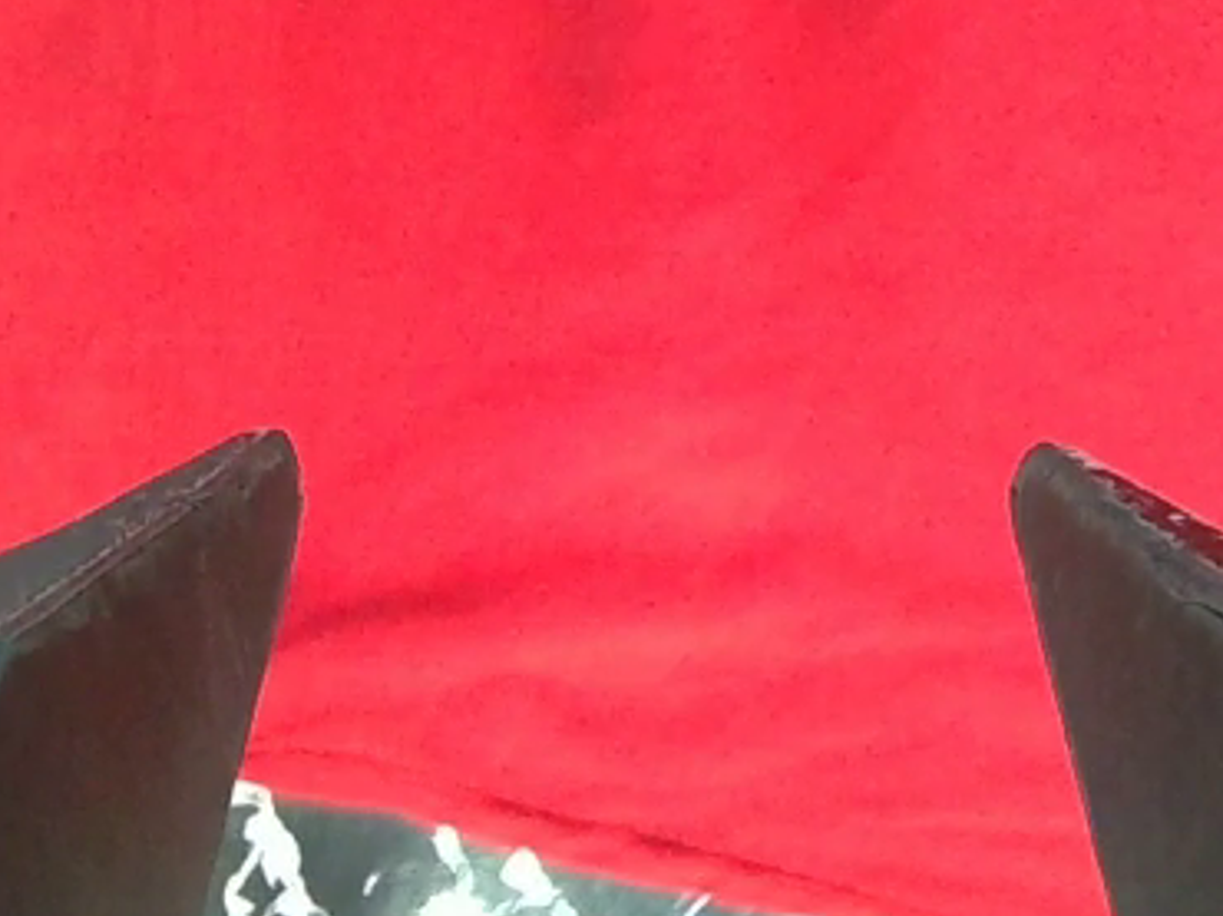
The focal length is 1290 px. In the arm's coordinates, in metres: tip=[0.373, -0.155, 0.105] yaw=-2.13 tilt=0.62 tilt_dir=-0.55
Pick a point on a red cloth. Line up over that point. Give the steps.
Red cloth: pixel (679, 38)
Spot straight below the gripper: (663, 306)
Gap right in the picture ≈ 0.002 m
Gap up in the picture ≈ 0.048 m
Picture right, in the arm's axes = (cos(yaw), sin(yaw)) = (cos(-2.13), sin(-2.13)) = (-0.531, -0.848)
Picture up, in the arm's axes = (-sin(yaw), cos(yaw)) = (0.848, -0.531)
Move = gap right × picture right + gap up × picture up = 0.002 × (-0.531, -0.848) + 0.048 × (0.848, -0.531) = (0.040, -0.027) m
Target = tip + move = (0.373, -0.155) + (0.040, -0.027) = (0.413, -0.182) m
Length of the move = √(0.040² + (-0.027)²) = 0.048 m
Lined up before moving (within 0.02 m)? 0.048 ≥ 0.02, so no
